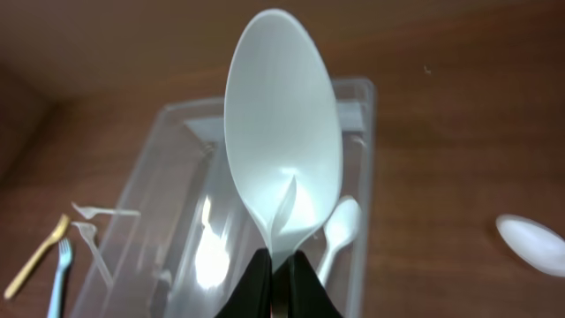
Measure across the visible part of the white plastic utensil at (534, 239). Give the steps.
True span: about 3.7 cm
Edge pixels: (523, 259), (543, 226)
Apparent span = sqrt((543 - 523)^2 + (259 - 226)^2) = 39 px
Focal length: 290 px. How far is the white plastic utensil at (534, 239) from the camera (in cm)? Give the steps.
Distance = focal length * true span / apparent span = 290 * 3.7 / 39 = 27.5 cm
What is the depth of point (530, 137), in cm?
31.9
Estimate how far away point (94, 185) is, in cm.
57.2
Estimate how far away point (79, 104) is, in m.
0.78
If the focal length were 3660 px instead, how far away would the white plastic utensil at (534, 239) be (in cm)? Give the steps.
Distance = focal length * true span / apparent span = 3660 * 3.7 / 39 = 347.2 cm
